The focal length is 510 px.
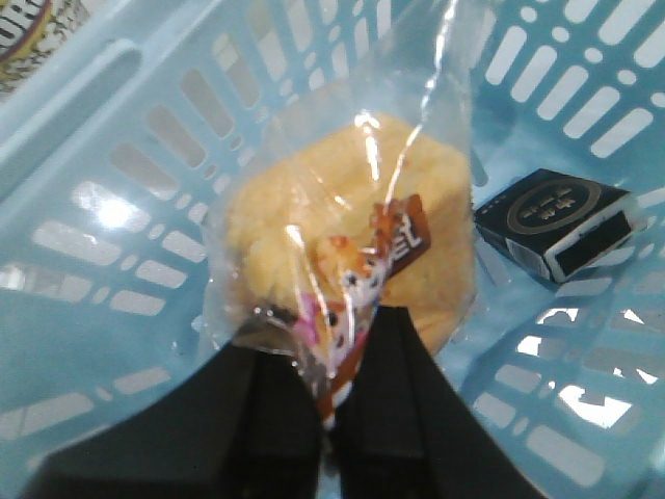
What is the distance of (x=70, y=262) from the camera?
20.7 centimetres

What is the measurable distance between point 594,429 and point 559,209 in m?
0.121

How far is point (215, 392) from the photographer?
79 mm

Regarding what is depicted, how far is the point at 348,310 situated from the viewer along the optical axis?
0.093 m

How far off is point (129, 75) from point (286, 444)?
0.145 meters

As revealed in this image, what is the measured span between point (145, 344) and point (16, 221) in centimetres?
13.3

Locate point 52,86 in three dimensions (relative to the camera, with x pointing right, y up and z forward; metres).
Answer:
(-0.087, 0.043, 0.159)

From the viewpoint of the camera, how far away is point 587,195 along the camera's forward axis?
10.34 inches

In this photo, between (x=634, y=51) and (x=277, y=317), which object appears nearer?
(x=277, y=317)

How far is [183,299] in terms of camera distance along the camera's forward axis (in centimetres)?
31.1

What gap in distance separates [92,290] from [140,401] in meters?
0.060

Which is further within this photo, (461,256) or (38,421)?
(38,421)

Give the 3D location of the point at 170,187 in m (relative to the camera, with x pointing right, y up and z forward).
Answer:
(-0.074, 0.018, 0.232)

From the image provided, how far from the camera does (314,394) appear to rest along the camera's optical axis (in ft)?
0.289

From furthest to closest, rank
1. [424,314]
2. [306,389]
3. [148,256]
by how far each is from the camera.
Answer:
[148,256], [424,314], [306,389]

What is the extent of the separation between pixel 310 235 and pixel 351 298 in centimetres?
1.6

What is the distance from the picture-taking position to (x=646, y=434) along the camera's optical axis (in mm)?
156

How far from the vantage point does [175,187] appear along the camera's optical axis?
235 mm

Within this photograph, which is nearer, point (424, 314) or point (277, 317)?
point (277, 317)

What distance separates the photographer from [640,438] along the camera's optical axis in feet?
0.515

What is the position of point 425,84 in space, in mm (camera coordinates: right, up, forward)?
(29, 44, 158)

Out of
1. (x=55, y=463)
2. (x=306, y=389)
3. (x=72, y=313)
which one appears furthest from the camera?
(x=72, y=313)
